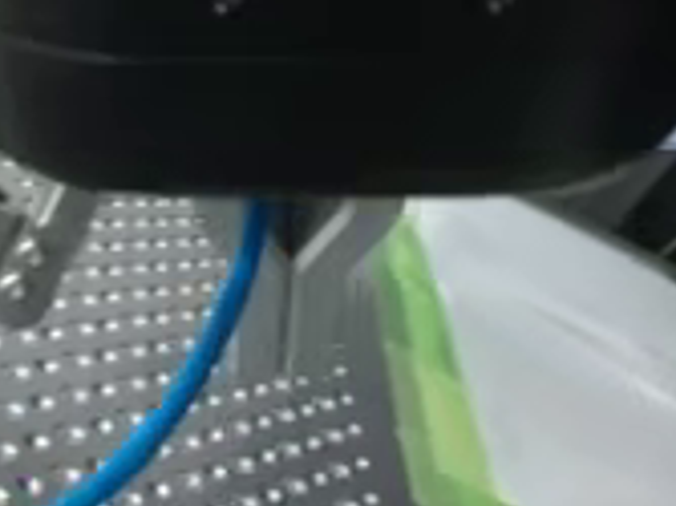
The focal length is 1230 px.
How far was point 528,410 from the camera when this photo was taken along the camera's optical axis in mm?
576

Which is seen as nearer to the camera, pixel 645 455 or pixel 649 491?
pixel 649 491

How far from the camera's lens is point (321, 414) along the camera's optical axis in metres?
0.46

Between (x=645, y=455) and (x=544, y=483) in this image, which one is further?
(x=645, y=455)

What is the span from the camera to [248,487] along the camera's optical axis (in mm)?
389

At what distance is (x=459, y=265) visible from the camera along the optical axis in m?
0.69

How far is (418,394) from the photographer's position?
51.5cm

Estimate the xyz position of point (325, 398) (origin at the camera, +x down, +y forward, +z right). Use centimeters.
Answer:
(5.6, 46.9, -0.5)

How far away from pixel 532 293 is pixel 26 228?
562 millimetres

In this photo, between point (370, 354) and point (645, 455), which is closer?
point (370, 354)

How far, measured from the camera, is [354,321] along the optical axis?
0.54m

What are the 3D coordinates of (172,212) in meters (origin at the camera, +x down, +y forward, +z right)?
(-0.018, 0.534, -0.072)

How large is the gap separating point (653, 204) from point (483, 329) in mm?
834

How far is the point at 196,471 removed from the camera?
0.38 m

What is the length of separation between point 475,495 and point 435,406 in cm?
5.4

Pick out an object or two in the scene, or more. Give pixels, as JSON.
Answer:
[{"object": "cable", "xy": [192, 386]}]

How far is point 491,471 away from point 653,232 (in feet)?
3.12

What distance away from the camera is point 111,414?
38.0 cm
